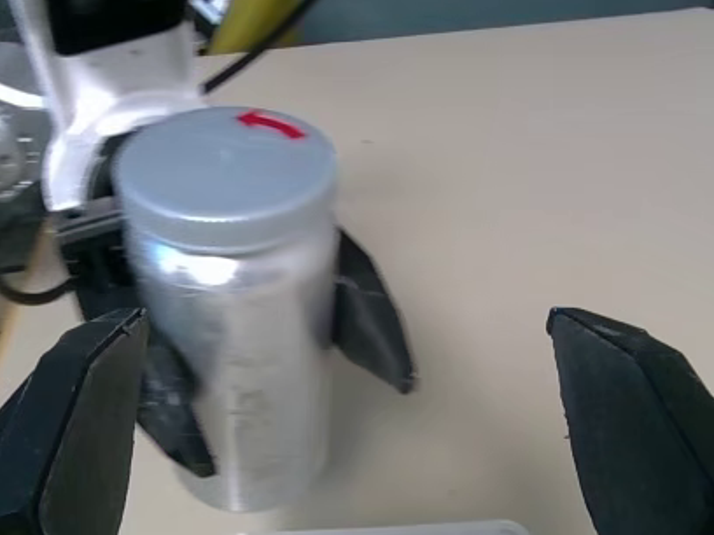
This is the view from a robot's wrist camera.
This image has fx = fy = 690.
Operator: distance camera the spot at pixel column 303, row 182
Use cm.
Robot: about 14.9 centimeters
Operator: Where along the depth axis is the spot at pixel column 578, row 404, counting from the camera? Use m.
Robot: about 0.115 meters
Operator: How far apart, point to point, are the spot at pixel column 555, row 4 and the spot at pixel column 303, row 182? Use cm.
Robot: about 140.2 centimeters
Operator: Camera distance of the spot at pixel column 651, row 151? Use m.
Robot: about 0.508 meters
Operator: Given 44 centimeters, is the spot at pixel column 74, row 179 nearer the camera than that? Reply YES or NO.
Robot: YES
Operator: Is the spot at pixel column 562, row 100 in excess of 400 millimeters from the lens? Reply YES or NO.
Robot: YES
